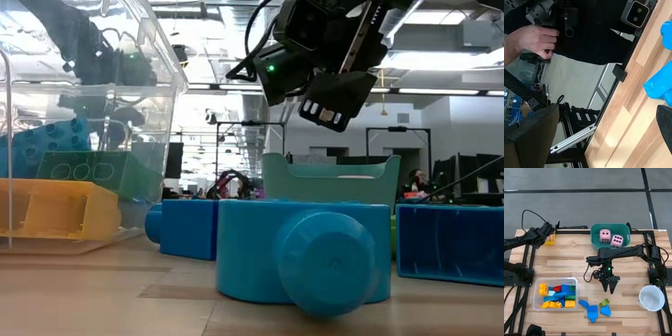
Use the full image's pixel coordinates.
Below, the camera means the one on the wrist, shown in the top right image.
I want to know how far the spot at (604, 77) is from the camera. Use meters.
Maybe 2.125 m.
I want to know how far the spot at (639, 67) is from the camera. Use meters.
0.329 m from the camera.
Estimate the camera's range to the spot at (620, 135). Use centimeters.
About 34.5 cm from the camera.
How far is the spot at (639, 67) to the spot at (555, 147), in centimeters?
It comes to 33.5 cm.
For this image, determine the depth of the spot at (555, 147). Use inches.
Somewhere near 17.9 in.
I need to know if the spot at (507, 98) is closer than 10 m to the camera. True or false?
true
